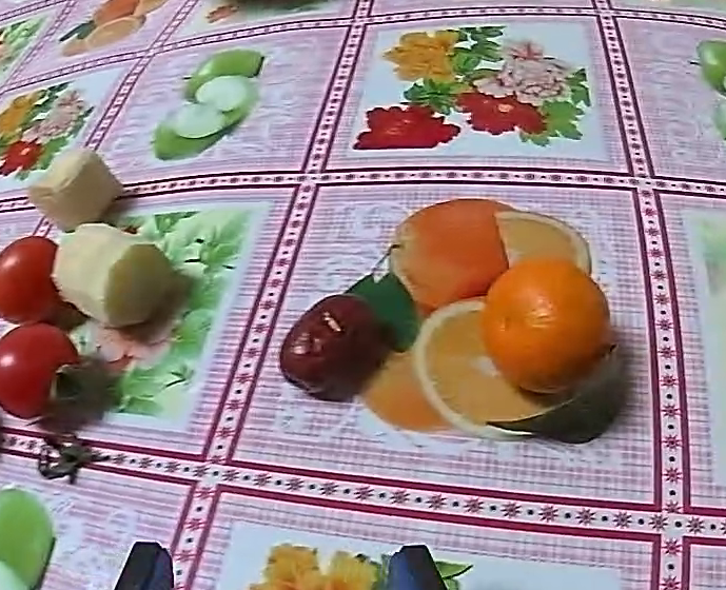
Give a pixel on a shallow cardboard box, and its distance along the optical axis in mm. Not in frame
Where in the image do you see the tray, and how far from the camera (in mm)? Not in frame
Where in the image do you see a dark red fruit, and how far from the camera (in mm)? 333,347, 177 millimetres
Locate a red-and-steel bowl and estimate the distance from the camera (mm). Not in this picture
What's the 3D distance the surface at 351,34 to the surface at 593,120 (mm)? Number only. 134
